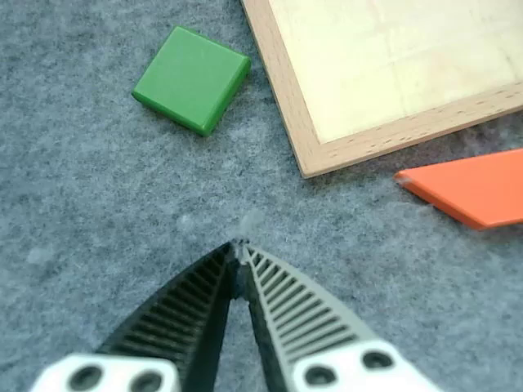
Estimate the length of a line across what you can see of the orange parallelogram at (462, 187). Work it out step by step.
True span: about 2.3 cm
Endpoints: (457, 160), (469, 226)
Span in the image = sqrt((469 - 457)^2 + (226 - 160)^2) = 67 px
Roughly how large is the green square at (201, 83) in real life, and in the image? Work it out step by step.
True span: about 3.6 cm
Endpoints: (153, 57), (231, 100)
Span in the image = sqrt((231 - 153)^2 + (100 - 57)^2) = 89 px
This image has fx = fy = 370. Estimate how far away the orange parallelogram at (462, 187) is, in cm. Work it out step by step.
Distance from the camera = focal length * true span / span in the image = 370 * 2.3 / 67 = 12.7 cm
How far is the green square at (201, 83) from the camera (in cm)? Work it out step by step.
Distance from the camera = focal length * true span / span in the image = 370 * 3.6 / 89 = 15.0 cm
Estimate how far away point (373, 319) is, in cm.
13.2
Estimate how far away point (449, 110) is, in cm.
13.4
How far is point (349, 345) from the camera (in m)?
0.079
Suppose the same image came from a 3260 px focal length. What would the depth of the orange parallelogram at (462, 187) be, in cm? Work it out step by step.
Distance from the camera = focal length * true span / span in the image = 3260 * 2.3 / 67 = 111.9 cm
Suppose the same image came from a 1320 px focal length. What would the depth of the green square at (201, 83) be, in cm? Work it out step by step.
Distance from the camera = focal length * true span / span in the image = 1320 * 3.6 / 89 = 53.4 cm
